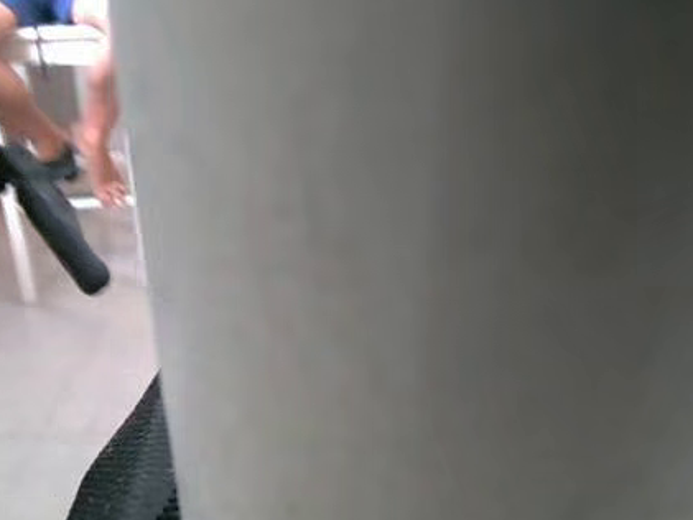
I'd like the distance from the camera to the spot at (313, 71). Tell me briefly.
Close to 4.4cm.

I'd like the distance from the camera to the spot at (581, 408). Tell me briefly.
Roughly 5.1cm from the viewpoint.

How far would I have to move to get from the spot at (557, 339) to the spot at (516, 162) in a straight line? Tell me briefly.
About 1.4cm, straight-line.

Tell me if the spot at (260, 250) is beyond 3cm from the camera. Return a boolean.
true

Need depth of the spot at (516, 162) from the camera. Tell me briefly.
Around 4.4cm.

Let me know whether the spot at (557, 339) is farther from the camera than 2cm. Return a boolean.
true

